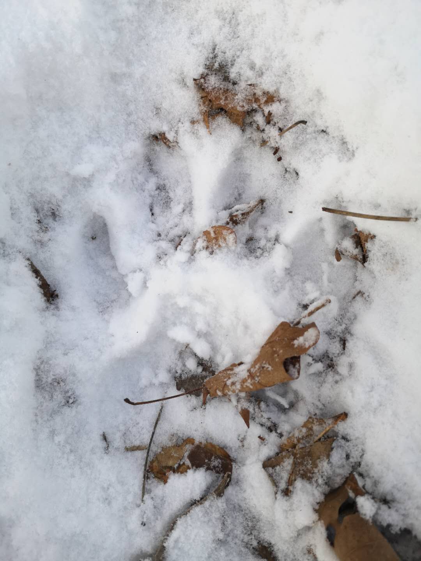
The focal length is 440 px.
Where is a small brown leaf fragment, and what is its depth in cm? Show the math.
Location: (265, 362)
Edge pixels: (211, 396), (317, 329)
Apparent size = sqrt((317 - 211)^2 + (396 - 329)^2) = 125 px
Real size: about 4.8 cm
Distance = focal length * real size / apparent size = 440 * 4.8 / 125 = 16.9 cm
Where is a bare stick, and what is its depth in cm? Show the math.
Location: (147, 452)
Edge pixels: (141, 501), (161, 403)
Apparent size = sqrt((161 - 141)^2 + (501 - 403)^2) = 100 px
Real size: about 4.2 cm
Distance = focal length * real size / apparent size = 440 * 4.2 / 100 = 18.5 cm
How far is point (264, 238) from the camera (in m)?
0.185
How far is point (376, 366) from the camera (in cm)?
16.9
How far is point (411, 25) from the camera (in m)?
0.152
